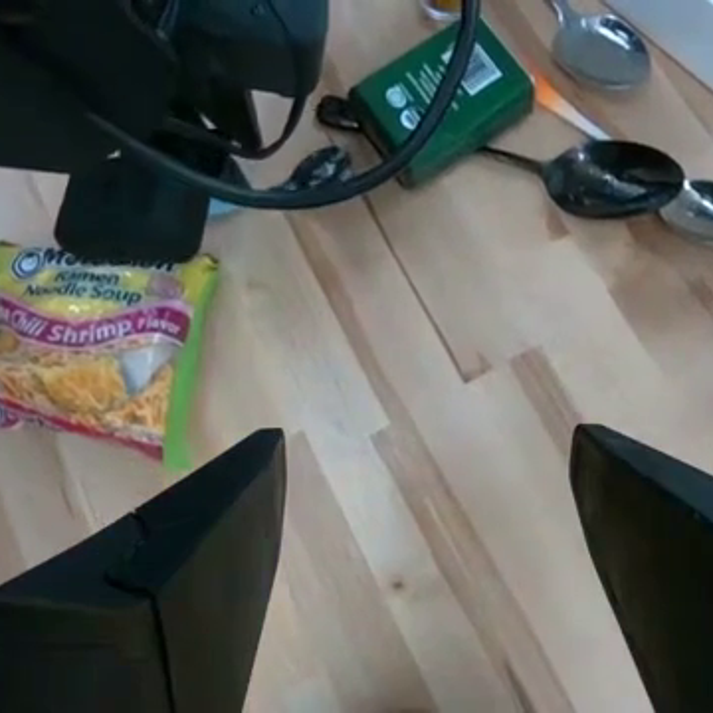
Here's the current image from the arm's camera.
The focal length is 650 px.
Operator: Based on this wrist cam shot, is the packet located at (82,327) left of where the TCP is now? True or false?
Robot: True.
Operator: In the direction the gripper is pointing, how far off is the green box located at (391,98), in cm? Use a full sentence.
Robot: Projected onto the approach axis, the distance from the fingertips to the green box located at (391,98) comes to 26.5 cm.
Operator: The green box located at (391,98), left or right of the fingertips, and how much, in cm? Use a full sentence.
Robot: The off-center distance of the green box located at (391,98) from the gripper centerline is 0.6 cm left.
Operator: What is the forward (approach-axis) distance from the jaw tips to the packet located at (82,327), in cm? Use a full sentence.
Robot: Looking down the gripper's axis, the fingertips are behind the packet located at (82,327) by 21.5 cm.
